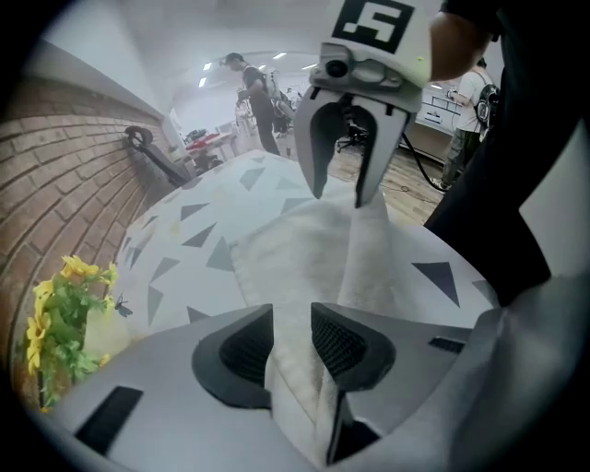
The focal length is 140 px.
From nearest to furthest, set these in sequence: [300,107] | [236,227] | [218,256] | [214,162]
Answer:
[300,107], [218,256], [236,227], [214,162]

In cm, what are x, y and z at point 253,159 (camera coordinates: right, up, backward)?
(-12.6, 25.3, -41.6)

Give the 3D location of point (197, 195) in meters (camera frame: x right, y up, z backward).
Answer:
(-0.256, 0.111, -0.331)

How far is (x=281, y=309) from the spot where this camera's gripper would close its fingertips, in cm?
3.4

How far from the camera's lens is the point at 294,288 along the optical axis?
0.143m

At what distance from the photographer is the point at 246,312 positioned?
0.092 meters

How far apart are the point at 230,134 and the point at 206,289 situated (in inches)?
63.35

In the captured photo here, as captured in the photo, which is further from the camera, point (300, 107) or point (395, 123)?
point (300, 107)

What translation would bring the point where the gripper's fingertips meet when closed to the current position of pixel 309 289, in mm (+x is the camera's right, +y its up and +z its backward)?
(11, -2, -29)

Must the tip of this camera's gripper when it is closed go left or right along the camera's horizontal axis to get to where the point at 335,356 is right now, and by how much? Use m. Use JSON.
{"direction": "right", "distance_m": 0.019}

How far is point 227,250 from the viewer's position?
0.628 ft

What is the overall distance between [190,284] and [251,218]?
137mm

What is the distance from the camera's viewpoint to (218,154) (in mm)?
1254

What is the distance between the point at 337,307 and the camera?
91 mm

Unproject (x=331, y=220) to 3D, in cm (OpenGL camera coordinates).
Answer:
(5.7, 2.2, -19.3)

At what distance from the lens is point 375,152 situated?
0.314 ft

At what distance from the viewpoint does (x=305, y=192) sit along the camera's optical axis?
0.246 meters

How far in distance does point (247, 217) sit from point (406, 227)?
24.8 centimetres

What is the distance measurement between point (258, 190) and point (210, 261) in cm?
17.2

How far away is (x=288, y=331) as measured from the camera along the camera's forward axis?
0.382 ft

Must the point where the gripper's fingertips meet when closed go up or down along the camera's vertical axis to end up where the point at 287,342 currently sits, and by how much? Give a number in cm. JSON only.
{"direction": "down", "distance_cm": 4.5}

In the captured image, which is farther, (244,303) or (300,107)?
(244,303)

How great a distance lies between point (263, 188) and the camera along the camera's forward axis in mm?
282

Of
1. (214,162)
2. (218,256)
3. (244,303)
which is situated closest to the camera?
(244,303)

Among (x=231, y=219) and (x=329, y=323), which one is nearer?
(x=329, y=323)

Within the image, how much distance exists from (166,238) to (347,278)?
1.142 ft

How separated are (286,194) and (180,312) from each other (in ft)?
0.826
